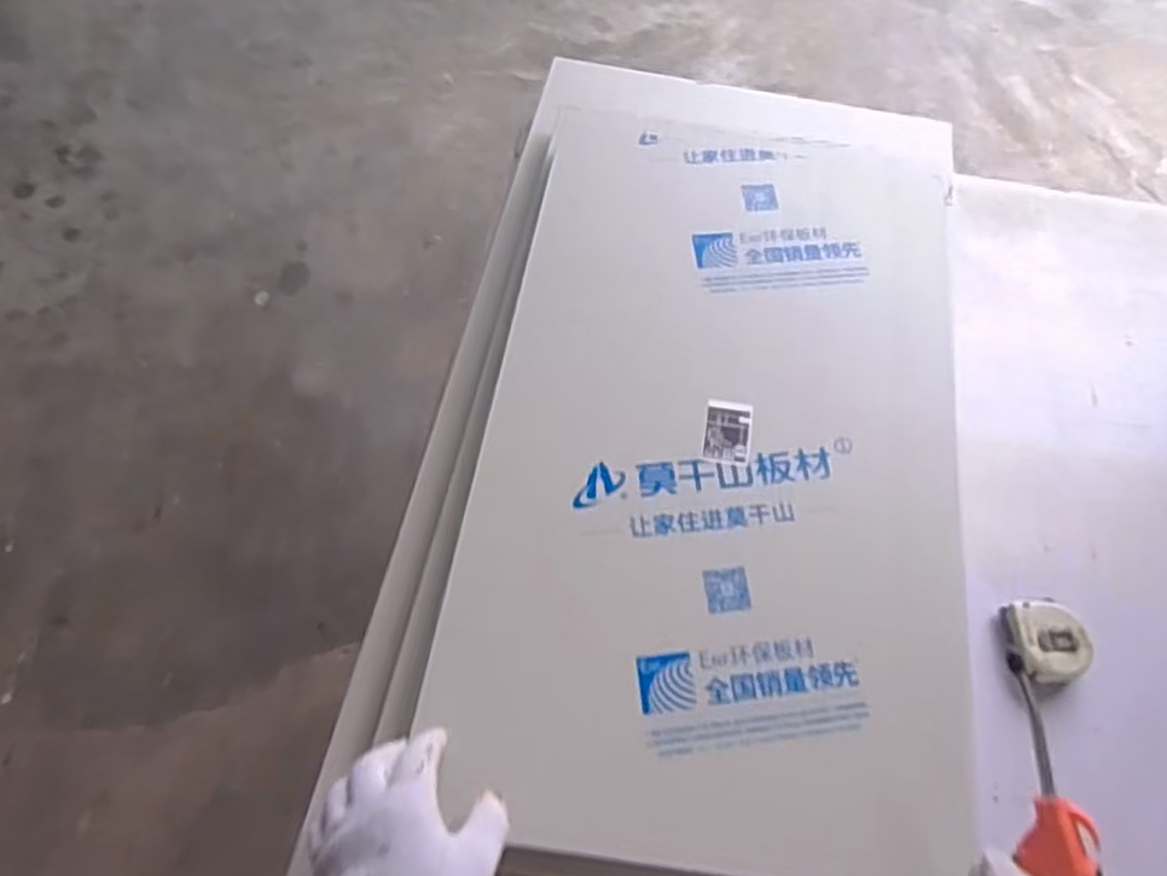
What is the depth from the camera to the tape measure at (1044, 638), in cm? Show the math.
Edges: (1003, 644), (1092, 644)
Actual span parallel to the image plane ≈ 7.7 cm
Span in the image = 1092 - 1003 = 89 px
Focal length ≈ 850 px
Distance from the camera = focal length * actual span / span in the image = 850 * 7.7 / 89 = 73.5 cm
